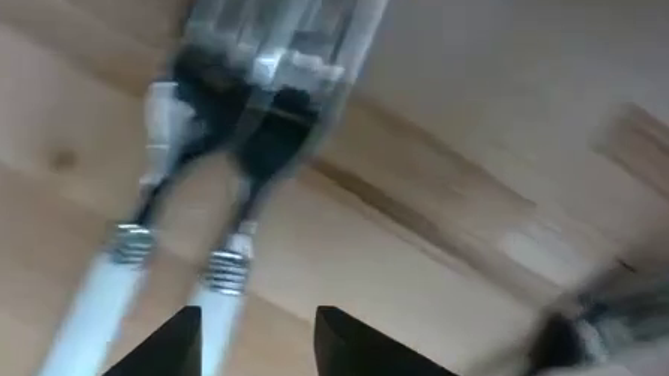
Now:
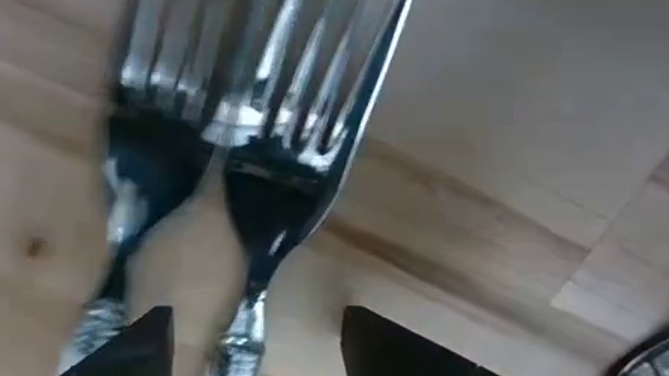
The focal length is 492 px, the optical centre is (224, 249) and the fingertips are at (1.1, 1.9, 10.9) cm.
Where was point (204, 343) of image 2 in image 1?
[198, 257]
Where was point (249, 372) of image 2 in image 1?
[237, 285]
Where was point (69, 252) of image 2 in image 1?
[93, 166]
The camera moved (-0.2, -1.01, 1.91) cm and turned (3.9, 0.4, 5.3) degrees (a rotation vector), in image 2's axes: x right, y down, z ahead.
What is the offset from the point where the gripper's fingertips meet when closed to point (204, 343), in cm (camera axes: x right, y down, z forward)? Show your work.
Same point in image 1: (198, 257)
Lens distortion: small
Corrected for the turn = (198, 257) rotated by (-3.9, -0.4, -5.3) degrees = (197, 293)
Parallax in y = 293 - 343 = -50 px
Pixels from centre = 293 - 249 = 44 px
Depth = (focal length · move down - pixels from centre · move ahead) / parallax = (492 · (-1.01) - 44 · 1.91) / (-50) = (-496.92 - 84.04) / (-50) = -580.96 / (-50) = 11.6 cm
Right of the camera = (x - centre x) · depth / focal length = (204 - 224) · 11.6 / 492 = -0.5 cm
Down from the camera = (y - centre y) · depth / focal length = (343 - 249) · 11.6 / 492 = 2.2 cm
Offset = (right, down, depth) - fingertips = (-0.5, 2.2, 11.6) - (1.1, 1.9, 10.9) = (-1.6, 0.3, 0.7) cm
Would closing now pinch that exact spot? maybe
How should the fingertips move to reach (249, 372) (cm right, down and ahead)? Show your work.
Same point in image 1: (237, 285)
Lens distortion: small
Corrected for the turn = (237, 285) rotated by (-3.9, -0.4, -5.3) degrees = (238, 318)
Parallax in y = 318 - 372 = -54 px
Pixels from centre = 318 - 249 = 69 px
Depth = (focal length · move down - pixels from centre · move ahead) / parallax = (492 · (-1.01) - 69 · 1.91) / (-54) = (-496.92 - 131.79) / (-54) = -628.71 / (-54) = 11.6 cm
Right of the camera = (x - centre x) · depth / focal length = (249 - 224) · 11.6 / 492 = 0.6 cm
Down from the camera = (y - centre y) · depth / focal length = (372 - 249) · 11.6 / 492 = 2.9 cm
Offset = (right, down, depth) - fingertips = (0.6, 2.9, 11.6) - (1.1, 1.9, 10.9) = (-0.5, 1.0, 0.7) cm
Would closing now pinch that exact spot? maybe
